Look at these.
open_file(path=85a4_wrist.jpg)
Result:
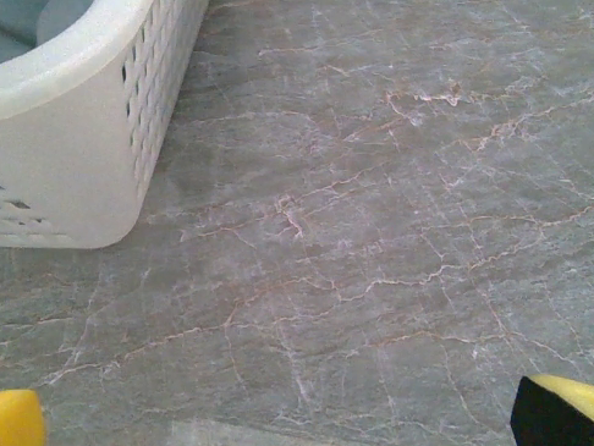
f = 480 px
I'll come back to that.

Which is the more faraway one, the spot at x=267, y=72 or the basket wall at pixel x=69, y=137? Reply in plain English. The spot at x=267, y=72 is deeper.
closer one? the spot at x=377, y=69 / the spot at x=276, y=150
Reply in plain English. The nearer one is the spot at x=276, y=150.
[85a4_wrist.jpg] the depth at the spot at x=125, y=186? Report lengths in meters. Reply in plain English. Estimated at 0.170 m.
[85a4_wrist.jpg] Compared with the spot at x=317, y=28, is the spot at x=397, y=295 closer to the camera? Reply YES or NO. YES
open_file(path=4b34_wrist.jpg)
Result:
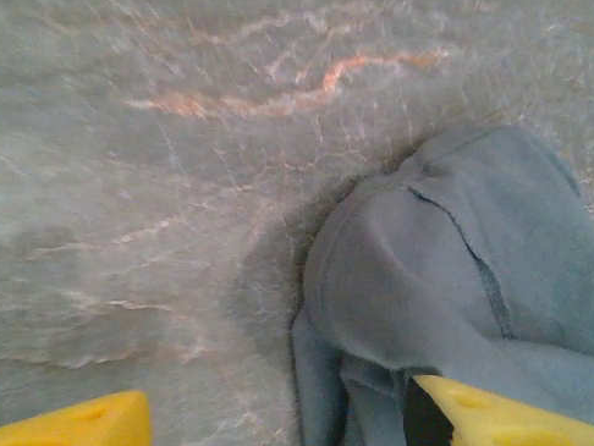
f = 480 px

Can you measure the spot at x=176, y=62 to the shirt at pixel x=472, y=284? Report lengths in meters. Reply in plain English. Somewhere around 0.152 m.
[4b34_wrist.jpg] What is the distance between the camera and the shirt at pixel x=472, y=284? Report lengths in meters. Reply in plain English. It's roughly 0.198 m from the lens.
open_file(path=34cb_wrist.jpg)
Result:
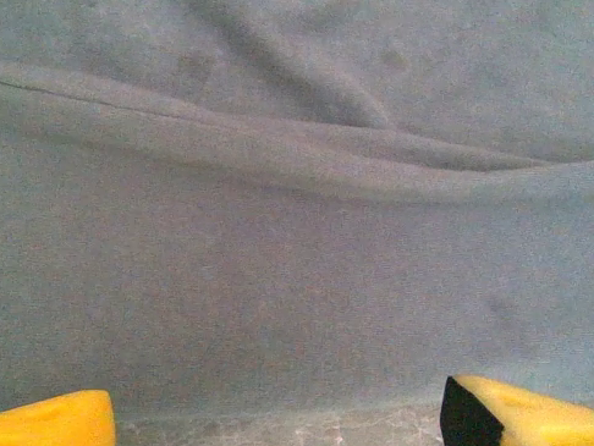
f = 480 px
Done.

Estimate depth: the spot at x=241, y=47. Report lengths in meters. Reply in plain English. The camera is 0.149 m from the spot at x=241, y=47.
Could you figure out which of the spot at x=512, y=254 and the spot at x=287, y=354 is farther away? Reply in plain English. My answer is the spot at x=512, y=254.
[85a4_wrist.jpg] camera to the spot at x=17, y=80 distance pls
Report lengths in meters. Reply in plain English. I'd estimate 0.094 m.
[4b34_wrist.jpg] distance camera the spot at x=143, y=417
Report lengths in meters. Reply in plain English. I'd estimate 0.084 m.
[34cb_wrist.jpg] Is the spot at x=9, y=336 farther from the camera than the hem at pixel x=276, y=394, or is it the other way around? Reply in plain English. That's the hem at pixel x=276, y=394.
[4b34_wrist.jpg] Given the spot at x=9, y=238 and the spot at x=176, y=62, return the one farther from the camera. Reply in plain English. That would be the spot at x=176, y=62.
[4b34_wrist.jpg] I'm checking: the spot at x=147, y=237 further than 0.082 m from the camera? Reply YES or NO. YES
